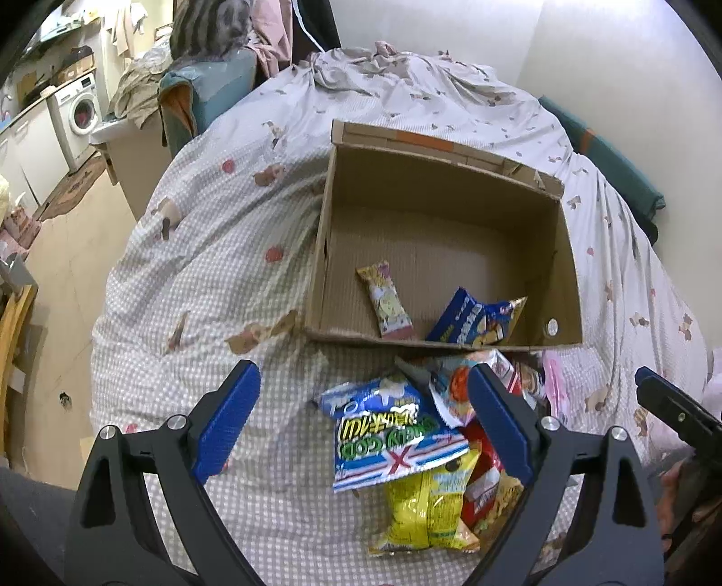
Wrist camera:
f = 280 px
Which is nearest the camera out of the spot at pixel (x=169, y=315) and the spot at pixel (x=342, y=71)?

the spot at pixel (x=169, y=315)

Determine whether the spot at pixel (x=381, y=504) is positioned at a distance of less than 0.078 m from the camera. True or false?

false

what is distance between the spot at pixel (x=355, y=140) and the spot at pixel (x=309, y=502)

approximately 0.467 m

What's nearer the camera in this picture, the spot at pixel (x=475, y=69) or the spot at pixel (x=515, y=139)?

the spot at pixel (x=515, y=139)

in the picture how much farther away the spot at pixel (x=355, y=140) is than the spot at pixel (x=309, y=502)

approximately 0.212 m

